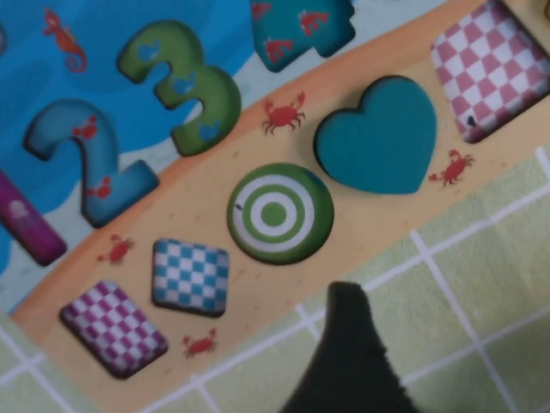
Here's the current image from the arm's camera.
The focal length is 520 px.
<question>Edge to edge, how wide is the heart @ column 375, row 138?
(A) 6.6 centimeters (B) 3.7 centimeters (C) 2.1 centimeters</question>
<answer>B</answer>
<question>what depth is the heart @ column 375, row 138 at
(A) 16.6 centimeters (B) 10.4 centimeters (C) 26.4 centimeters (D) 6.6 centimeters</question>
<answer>A</answer>
